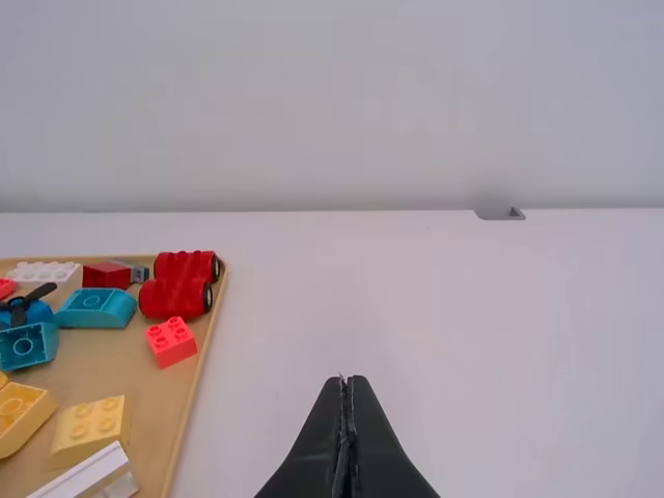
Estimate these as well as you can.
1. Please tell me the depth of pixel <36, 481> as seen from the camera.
Approx. 254 mm.
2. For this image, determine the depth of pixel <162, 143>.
Approx. 532 mm.
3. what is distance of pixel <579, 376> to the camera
Approx. 330 mm.
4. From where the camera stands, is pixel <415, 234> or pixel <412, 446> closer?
Pixel <412, 446>.
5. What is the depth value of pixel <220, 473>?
Approx. 261 mm.
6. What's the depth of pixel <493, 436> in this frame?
Approx. 285 mm.
